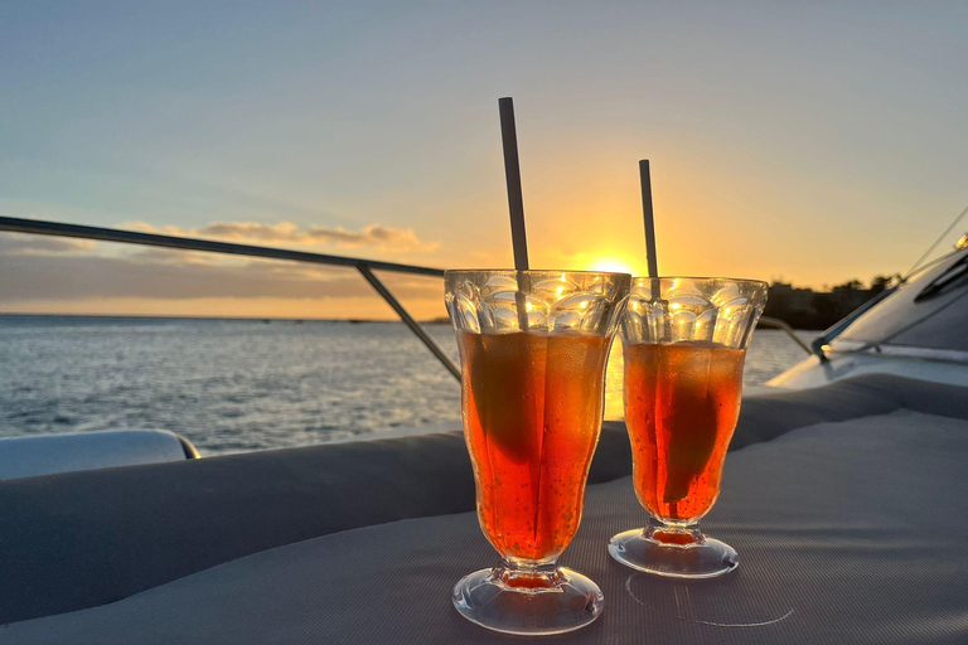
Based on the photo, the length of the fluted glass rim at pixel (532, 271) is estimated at 8.8 cm.
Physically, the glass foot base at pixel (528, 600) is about 7.0 cm in length.
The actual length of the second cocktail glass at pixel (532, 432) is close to 18.0 cm.
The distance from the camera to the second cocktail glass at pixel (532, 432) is 43.1 cm.
